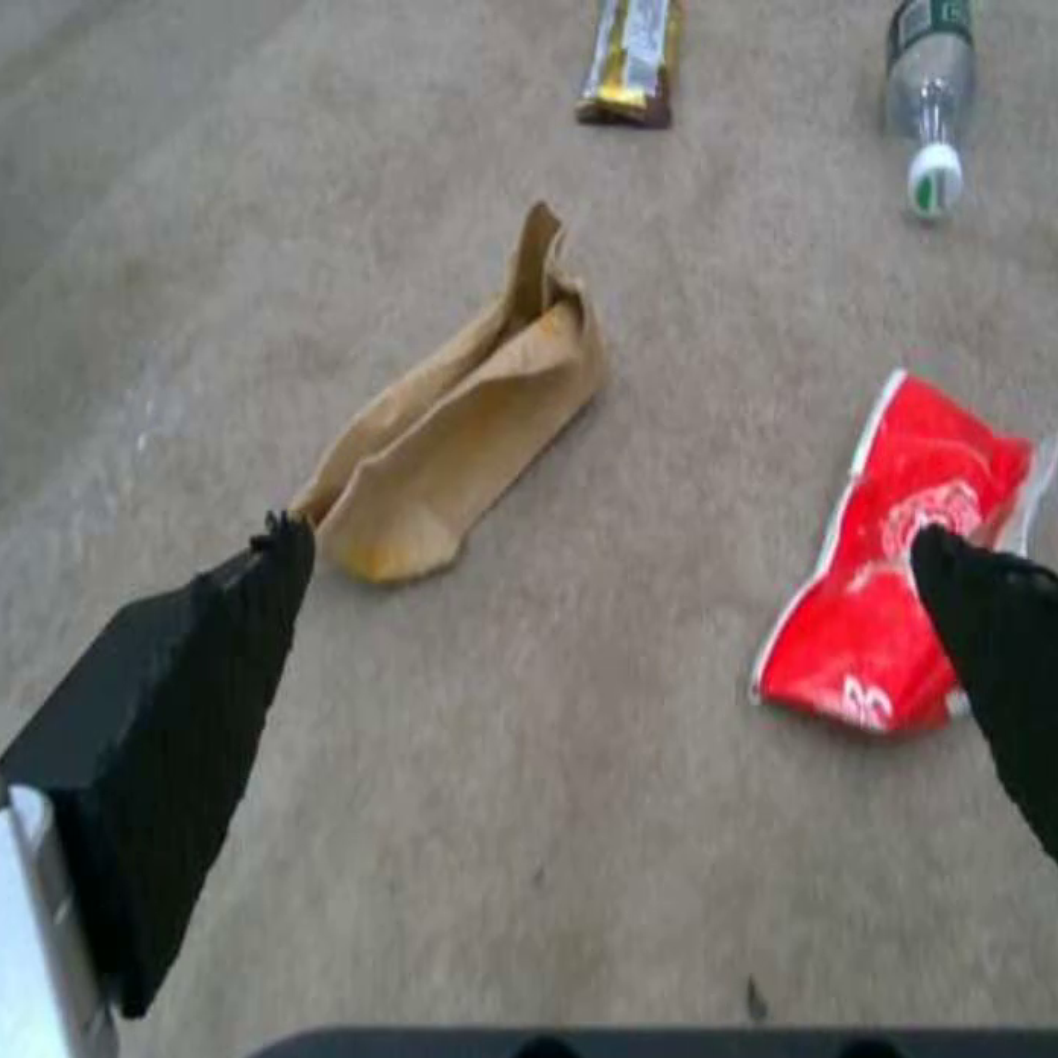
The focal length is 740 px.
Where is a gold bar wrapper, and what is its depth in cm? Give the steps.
Pixel: (628, 85)
Edge pixels: (594, 57), (676, 66)
Size in the image = sqrt((676 - 594)^2 + (66 - 57)^2) = 82 px
Actual size: about 6.6 cm
Distance = focal length * actual size / size in the image = 740 * 6.6 / 82 = 59.6 cm
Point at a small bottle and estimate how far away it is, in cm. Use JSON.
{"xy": [932, 50], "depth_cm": 50.9}
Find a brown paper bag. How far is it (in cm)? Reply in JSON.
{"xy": [430, 453], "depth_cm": 35.1}
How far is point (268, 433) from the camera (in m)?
0.420
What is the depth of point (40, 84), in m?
0.630
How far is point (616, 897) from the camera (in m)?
0.291
